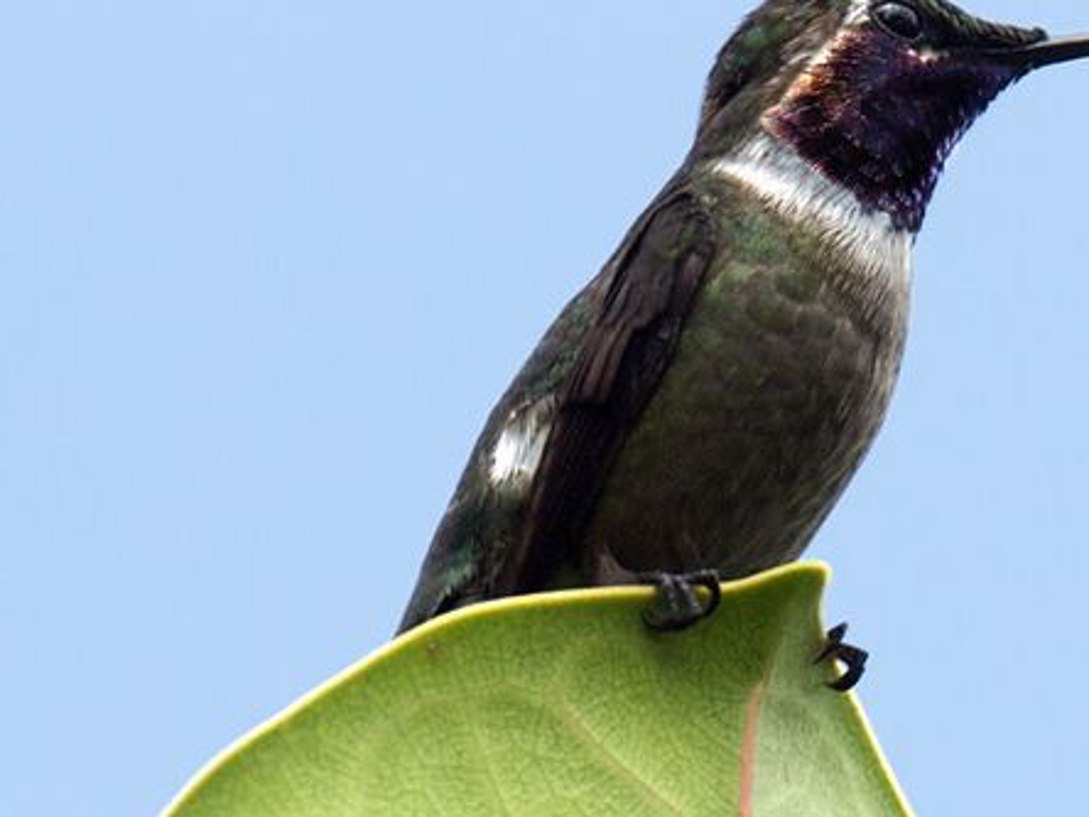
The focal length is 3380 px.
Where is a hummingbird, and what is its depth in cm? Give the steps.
Pixel: (746, 307)
Endpoints: (415, 624), (967, 13)
Apparent size = √((967 − 415)² + (624 − 13)²) = 823 px
Actual size ≈ 4.3 cm
Distance = focal length × actual size / apparent size = 3380 × 4.3 / 823 = 17.7 cm
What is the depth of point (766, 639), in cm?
11.8
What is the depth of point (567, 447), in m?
0.17
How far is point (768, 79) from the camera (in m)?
0.19
